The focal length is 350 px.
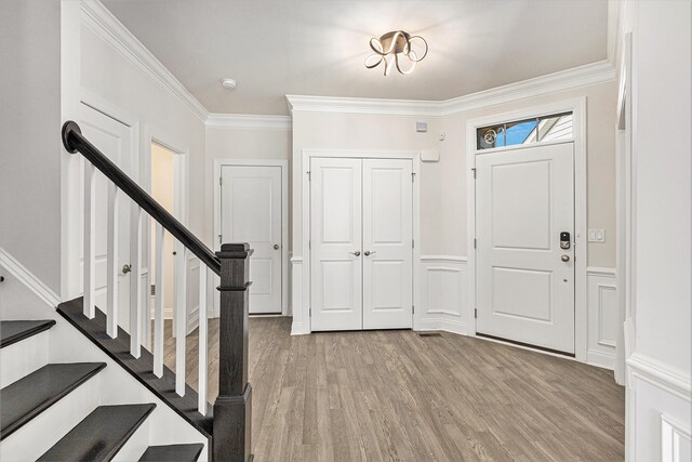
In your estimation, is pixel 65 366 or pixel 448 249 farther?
pixel 448 249

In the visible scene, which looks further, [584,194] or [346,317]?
[346,317]

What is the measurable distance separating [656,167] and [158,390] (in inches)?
81.3

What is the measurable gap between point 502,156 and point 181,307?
326 centimetres

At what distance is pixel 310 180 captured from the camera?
3.88 m

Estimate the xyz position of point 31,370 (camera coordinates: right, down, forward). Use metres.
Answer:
(-1.33, 0.59, 1.49)

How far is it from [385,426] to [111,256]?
1.74m

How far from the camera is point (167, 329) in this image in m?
4.11

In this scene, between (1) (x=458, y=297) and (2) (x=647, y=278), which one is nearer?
(2) (x=647, y=278)

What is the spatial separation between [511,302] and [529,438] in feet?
5.78

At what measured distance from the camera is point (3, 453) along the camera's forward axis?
1.10m

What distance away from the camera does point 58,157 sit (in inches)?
63.3

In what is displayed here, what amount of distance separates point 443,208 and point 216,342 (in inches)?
112

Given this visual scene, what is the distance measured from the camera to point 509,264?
3555 millimetres

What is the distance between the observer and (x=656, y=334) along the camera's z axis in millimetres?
1067

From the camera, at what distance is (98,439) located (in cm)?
134

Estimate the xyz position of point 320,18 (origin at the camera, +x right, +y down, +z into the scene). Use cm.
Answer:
(-17, -142, 235)

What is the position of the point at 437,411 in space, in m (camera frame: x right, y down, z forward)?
(0.59, 1.16, 2.26)

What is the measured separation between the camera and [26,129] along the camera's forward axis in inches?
63.1

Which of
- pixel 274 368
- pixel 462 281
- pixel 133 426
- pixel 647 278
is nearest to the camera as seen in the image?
pixel 647 278

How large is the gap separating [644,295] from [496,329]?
2.70 metres

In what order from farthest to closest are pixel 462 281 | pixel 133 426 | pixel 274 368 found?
pixel 462 281, pixel 274 368, pixel 133 426

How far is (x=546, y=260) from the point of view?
331cm
